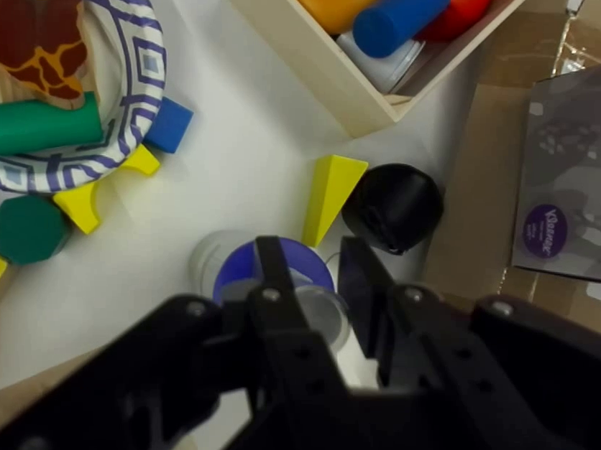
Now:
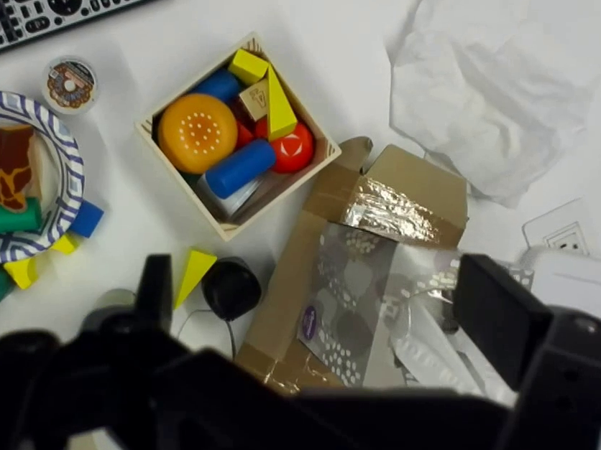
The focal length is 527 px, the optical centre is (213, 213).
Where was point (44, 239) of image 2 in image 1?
[113, 150]
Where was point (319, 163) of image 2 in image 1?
[512, 0]
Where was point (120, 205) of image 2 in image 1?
[211, 106]
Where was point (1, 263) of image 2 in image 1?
[50, 193]
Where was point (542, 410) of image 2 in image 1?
on the gripper
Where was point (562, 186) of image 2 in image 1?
out of view
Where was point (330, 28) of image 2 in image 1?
out of view
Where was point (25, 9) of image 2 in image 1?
out of view
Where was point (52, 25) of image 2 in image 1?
out of view
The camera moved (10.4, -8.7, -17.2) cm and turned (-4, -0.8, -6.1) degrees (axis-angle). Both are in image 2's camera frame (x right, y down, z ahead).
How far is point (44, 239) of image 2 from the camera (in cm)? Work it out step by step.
In image 1: (113, 150)
Lens distortion: small
Without the rotation = (113, 150) rotated by (4, 0.8, 6.1) degrees = (129, 103)
Parallax in y = 103 − 239 = -136 px
Pixels from centre = 103 − 213 = -110 px
Depth = (focal length × move down − pixels from centre × move ahead) / parallax = (527 × (-8.7) − (-110) × (-17.2)) / (-136) = (-4584.9 − 1892) / (-136) = -6476.9 / (-136) = 47.6 cm
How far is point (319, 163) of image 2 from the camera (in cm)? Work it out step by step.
In image 1: (512, 0)
Lens distortion: small
Without the rotation = (512, 0) rotated by (4, 0.8, 6.1) degrees = (555, -11)
Parallax in x = 555 − 319 = 236 px
Pixels from centre = 555 − 213 = 342 px
Depth = (focal length × move right − pixels from centre × move ahead) / parallax = (527 × 10.4 − 342 × (-17.2)) / 236 = (5480.8 − (-5882.4)) / 236 = 11363.2 / 236 = 48.1 cm
